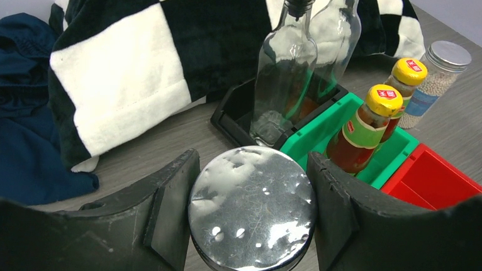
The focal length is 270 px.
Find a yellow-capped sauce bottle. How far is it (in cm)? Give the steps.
Pixel: (353, 143)
Endpoints: (352, 116), (381, 138)
Apparent span = sqrt((381 - 352)**2 + (138 - 116)**2) = 36 px
Actual span ~ 3.7 cm
Depth = focal length * actual span / apparent span = 270 * 3.7 / 36 = 27.8 cm
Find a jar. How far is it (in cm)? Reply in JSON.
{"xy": [445, 58], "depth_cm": 37.7}
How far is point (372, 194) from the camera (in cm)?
8.3
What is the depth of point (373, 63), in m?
0.596
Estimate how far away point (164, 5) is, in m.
0.345
